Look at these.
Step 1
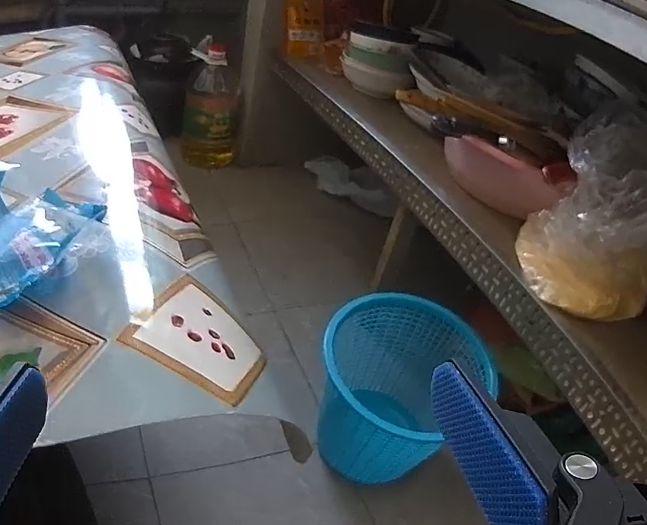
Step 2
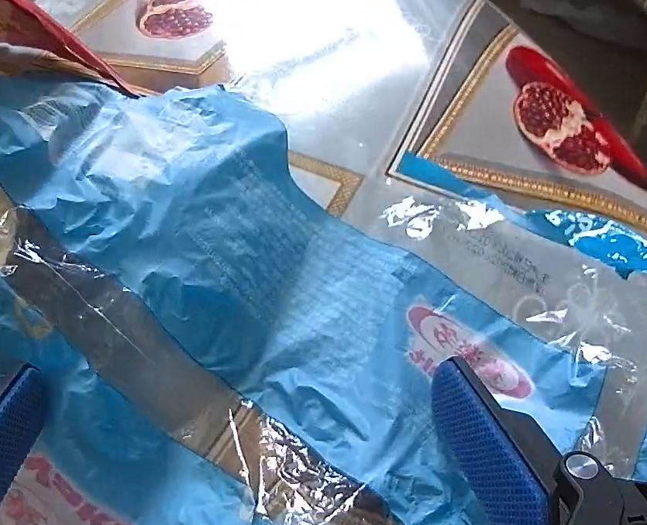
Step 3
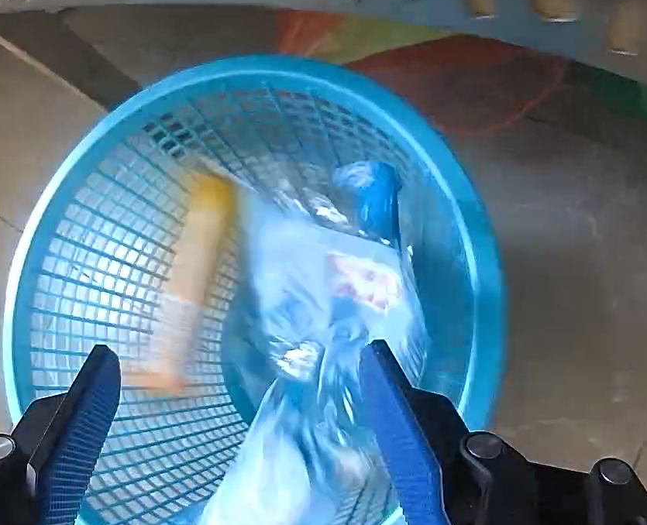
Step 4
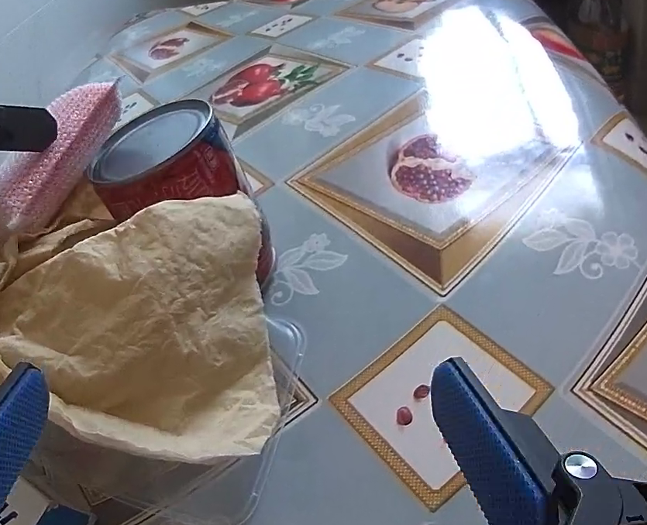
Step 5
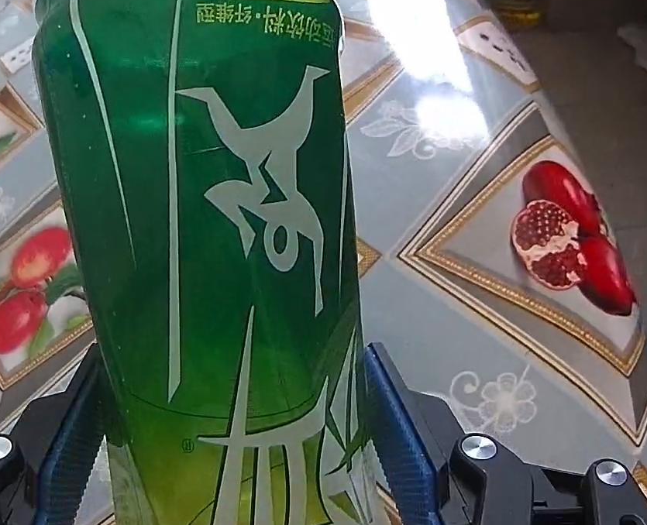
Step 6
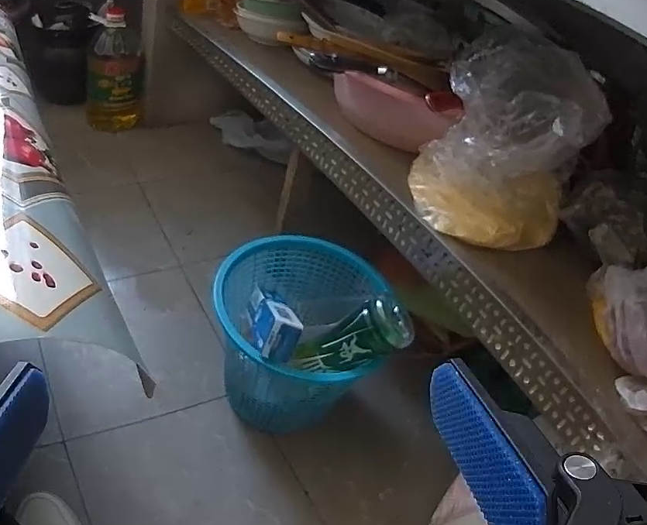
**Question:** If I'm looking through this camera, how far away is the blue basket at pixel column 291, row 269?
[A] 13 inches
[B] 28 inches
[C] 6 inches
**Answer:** B

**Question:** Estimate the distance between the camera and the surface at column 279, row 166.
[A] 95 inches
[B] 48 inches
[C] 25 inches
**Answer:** B

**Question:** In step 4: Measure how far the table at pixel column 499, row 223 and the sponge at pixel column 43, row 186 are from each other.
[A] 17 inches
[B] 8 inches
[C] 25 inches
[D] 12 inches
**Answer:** B

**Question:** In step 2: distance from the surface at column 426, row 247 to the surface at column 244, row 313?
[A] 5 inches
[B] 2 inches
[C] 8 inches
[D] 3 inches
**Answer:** B

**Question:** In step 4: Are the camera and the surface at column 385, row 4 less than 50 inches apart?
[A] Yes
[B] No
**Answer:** A

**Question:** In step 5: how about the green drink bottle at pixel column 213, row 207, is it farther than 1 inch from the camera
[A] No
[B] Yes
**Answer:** B

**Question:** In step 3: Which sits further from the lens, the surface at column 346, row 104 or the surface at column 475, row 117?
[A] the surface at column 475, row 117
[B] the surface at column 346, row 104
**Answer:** A

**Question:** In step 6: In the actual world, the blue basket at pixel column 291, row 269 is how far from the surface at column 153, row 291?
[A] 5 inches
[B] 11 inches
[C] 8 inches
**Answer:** B

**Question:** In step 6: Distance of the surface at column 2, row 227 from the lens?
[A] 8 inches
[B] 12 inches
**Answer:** A

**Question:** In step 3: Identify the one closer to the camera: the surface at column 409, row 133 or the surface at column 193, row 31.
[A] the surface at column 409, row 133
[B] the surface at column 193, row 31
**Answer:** A

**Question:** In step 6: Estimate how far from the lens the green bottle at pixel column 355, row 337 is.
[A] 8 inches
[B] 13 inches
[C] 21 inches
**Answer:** C

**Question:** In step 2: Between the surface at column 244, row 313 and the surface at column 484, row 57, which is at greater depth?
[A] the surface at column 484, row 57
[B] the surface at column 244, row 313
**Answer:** A

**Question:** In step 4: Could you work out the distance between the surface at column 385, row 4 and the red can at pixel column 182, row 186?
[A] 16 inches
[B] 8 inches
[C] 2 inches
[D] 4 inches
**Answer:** A

